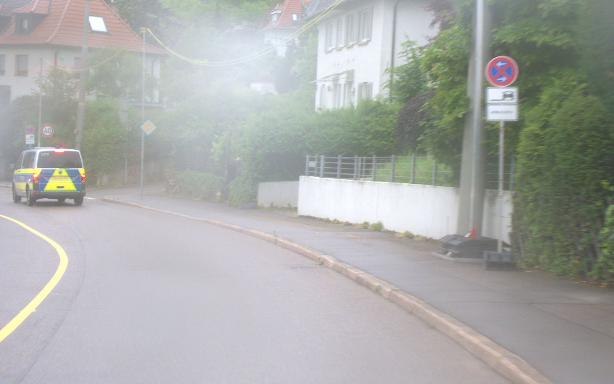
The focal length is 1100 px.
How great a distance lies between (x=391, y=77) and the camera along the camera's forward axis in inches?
1551

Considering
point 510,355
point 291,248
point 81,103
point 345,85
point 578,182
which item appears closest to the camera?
point 510,355

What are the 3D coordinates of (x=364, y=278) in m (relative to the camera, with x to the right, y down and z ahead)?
(0.77, 1.16, 14.12)

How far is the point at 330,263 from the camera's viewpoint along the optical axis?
53.6ft

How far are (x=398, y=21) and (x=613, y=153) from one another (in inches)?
1058

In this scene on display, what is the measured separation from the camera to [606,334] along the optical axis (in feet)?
30.3

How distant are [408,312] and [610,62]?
126 inches

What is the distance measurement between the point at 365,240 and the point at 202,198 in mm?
19997

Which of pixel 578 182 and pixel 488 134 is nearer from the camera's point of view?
pixel 578 182

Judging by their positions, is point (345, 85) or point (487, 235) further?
point (345, 85)

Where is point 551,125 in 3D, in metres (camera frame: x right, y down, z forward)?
(3.40, -0.85, 15.11)

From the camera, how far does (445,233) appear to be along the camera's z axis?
1986 cm

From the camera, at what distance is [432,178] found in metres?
21.0

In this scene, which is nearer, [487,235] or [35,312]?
[35,312]

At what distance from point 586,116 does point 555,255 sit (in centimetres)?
202

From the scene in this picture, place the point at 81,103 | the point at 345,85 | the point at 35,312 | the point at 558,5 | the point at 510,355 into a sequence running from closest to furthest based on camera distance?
the point at 510,355
the point at 35,312
the point at 558,5
the point at 345,85
the point at 81,103

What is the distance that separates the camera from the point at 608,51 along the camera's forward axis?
1092 cm

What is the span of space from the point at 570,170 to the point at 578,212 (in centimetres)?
54

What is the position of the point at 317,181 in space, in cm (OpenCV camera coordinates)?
(32, -18, 2865)

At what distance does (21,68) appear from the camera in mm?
72691

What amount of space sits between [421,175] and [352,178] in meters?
7.55

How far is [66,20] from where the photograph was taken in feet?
235

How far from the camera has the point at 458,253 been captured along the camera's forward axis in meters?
16.1
